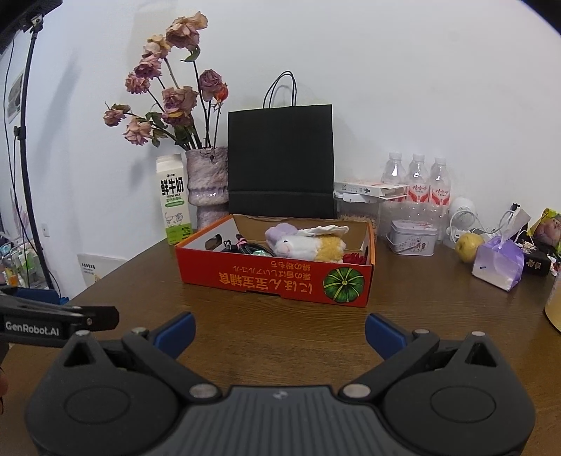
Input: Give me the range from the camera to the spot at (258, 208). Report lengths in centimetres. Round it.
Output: 62 centimetres
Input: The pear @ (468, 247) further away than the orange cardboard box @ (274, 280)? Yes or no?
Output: yes
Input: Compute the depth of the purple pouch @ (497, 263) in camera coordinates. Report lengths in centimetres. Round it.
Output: 38 centimetres
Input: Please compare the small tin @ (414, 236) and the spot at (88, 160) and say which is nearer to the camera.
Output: the small tin @ (414, 236)
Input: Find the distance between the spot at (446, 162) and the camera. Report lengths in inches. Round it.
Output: 22 inches
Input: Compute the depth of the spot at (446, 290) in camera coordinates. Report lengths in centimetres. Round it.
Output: 40 centimetres
